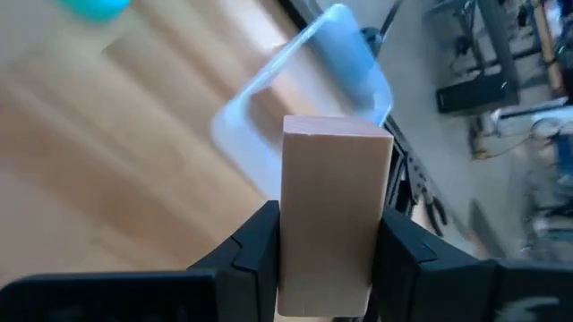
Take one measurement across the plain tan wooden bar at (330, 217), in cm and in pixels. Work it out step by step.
Real size ≈ 2.9 cm
Edge pixels: (281, 215), (380, 220)
Apparent size = √((380 − 281)² + (220 − 215)²) = 99 px
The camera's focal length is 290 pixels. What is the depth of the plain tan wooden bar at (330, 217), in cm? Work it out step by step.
Distance = focal length × real size / apparent size = 290 × 2.9 / 99 = 8.5 cm
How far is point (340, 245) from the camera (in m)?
0.085
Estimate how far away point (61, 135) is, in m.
0.184
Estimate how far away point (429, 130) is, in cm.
289.7
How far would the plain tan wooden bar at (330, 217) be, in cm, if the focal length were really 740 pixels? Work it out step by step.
Distance = focal length × real size / apparent size = 740 × 2.9 / 99 = 21.7 cm
